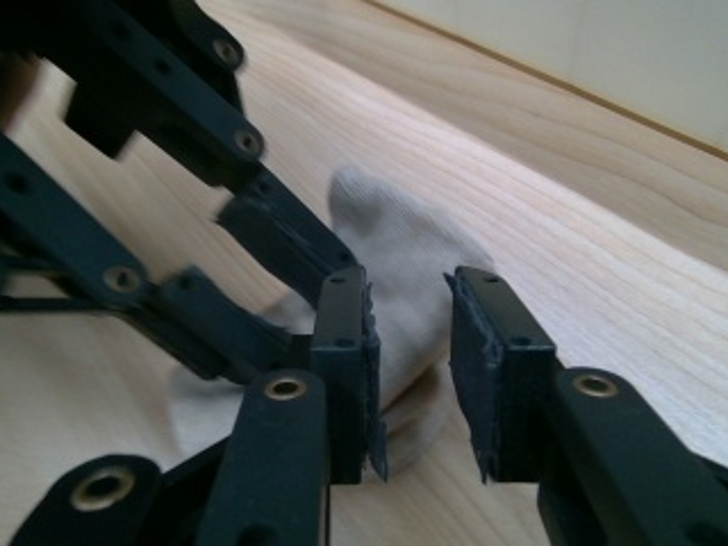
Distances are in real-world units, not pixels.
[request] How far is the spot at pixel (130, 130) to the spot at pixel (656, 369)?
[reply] ~156 mm.
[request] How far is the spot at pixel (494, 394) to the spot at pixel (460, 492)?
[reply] ~68 mm.
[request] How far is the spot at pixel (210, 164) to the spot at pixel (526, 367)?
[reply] ~91 mm.
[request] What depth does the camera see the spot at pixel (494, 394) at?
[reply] ~73 mm.
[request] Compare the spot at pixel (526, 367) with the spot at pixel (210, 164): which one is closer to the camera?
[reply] The spot at pixel (526, 367).
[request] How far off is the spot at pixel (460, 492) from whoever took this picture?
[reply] ~129 mm.
